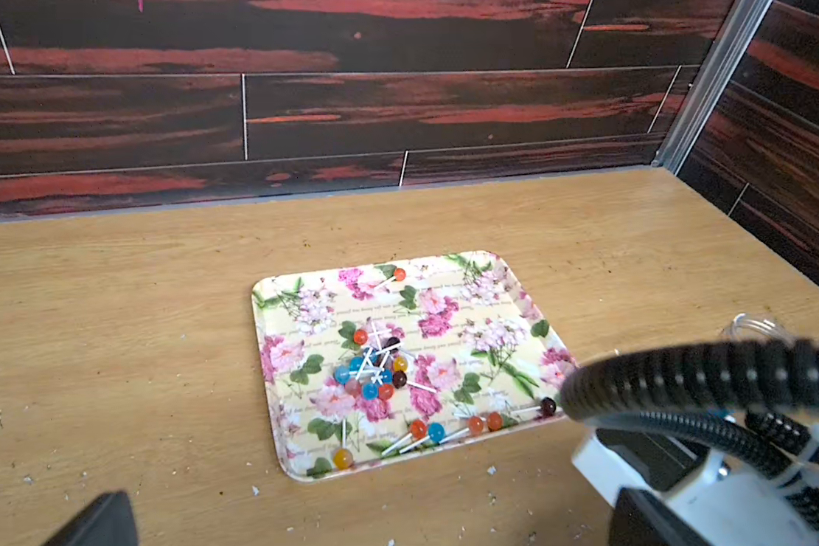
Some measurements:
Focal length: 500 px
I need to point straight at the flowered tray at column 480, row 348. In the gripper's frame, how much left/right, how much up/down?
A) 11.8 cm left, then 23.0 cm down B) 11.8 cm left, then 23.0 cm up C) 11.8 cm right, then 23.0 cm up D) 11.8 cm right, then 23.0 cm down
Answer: D)
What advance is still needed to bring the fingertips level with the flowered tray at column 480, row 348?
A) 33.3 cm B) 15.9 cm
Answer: A)
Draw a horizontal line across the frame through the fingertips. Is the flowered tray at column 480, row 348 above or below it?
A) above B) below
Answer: A)
